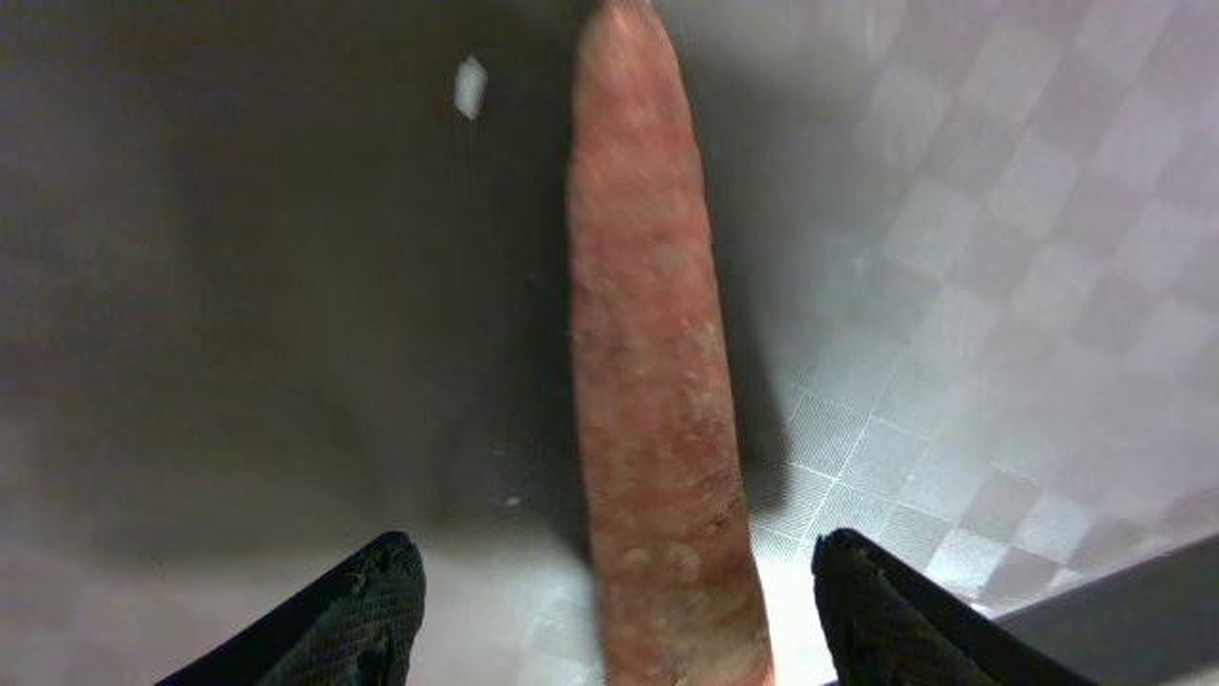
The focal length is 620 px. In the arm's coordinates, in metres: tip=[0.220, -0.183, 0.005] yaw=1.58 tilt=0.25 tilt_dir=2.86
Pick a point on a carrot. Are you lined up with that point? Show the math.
Carrot: at (679, 589)
Spot straight below the gripper: (607, 563)
Error right in the image ≈ 0.010 m
Error up in the image ≈ 0.000 m
Image right, in the arm's axes = (cos(yaw), sin(yaw)) = (cos(1.58), sin(1.58)) = (-0.009, 1.000)
Image up, in the arm's axes = (-sin(yaw), cos(yaw)) = (-1.000, -0.009)
Move = error right × image right + error up × image up = 0.010 × (-0.009, 1.000) + 0.000 × (-1.000, -0.009) = (0.000, 0.010) m
New position = tip + move = (0.220, -0.183) + (0.000, 0.010) = (0.220, -0.173) m
Distance to move = √(0.000² + 0.010²) = 0.010 m
Lined up (within 0.02 m)? 0.010 < 0.02, so yes
